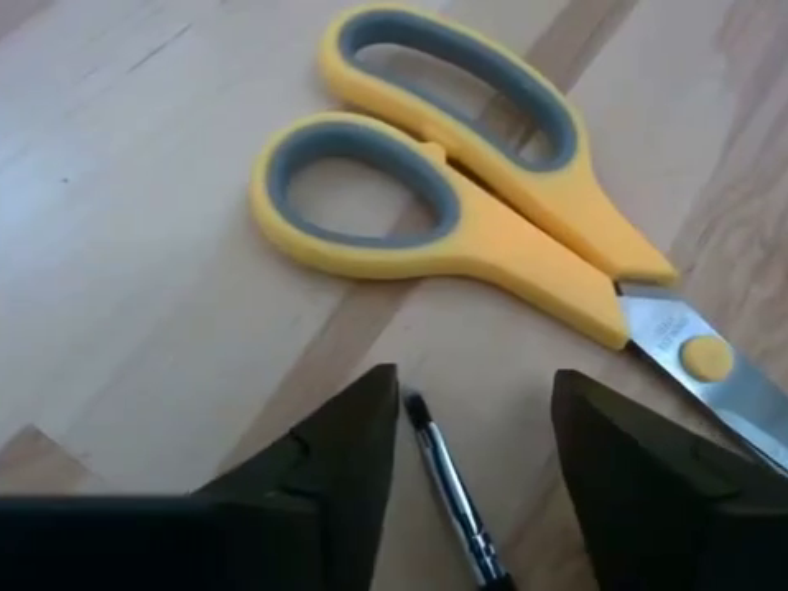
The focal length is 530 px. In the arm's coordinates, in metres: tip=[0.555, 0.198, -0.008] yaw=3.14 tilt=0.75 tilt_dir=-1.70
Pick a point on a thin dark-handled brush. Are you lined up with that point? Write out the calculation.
Thin dark-handled brush: pixel (443, 478)
Going straight down, the gripper lands at: (478, 389)
Gap right in the picture ≈ -0.008 m
Gap up in the picture ≈ -0.018 m
Picture right, in the arm's axes = (cos(yaw), sin(yaw)) = (cos(3.14), sin(3.14)) = (-1.000, 0.002)
Picture up, in the arm's axes = (-sin(yaw), cos(yaw)) = (-0.002, -1.000)
Move = gap right × picture right + gap up × picture up = -0.008 × (-1.000, 0.002) + (-0.018) × (-0.002, -1.000) = (0.008, 0.018) m
New position = tip + move = (0.555, 0.198) + (0.008, 0.018) = (0.563, 0.216) m
Distance to move = √(0.008² + 0.018²) = 0.01970 m
Lined up (within 0.02 m)? 0.01970 < 0.02, so yes
